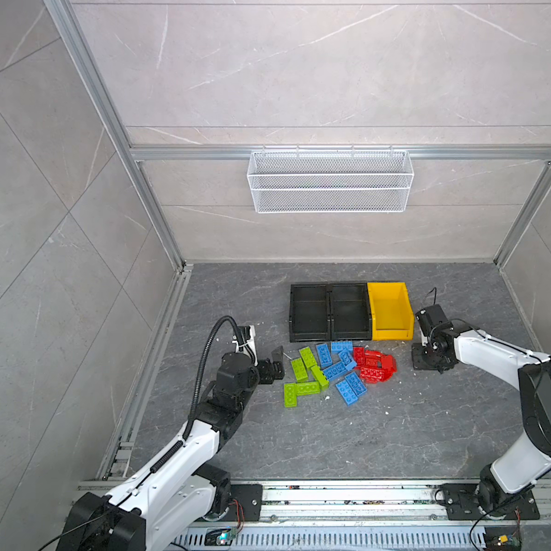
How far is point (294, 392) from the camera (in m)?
0.91
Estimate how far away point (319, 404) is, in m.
0.90
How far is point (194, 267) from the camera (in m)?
1.24
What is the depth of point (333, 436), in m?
0.84
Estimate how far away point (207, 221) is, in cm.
113.5
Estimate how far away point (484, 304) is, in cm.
112.1
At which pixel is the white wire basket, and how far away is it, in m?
(386, 186), 0.957 m
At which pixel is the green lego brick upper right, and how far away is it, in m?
(308, 358), 0.963 m
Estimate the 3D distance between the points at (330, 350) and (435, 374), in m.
0.30
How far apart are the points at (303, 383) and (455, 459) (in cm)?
42.1
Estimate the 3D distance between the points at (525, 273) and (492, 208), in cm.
25.3
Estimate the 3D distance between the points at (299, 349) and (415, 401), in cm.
35.3
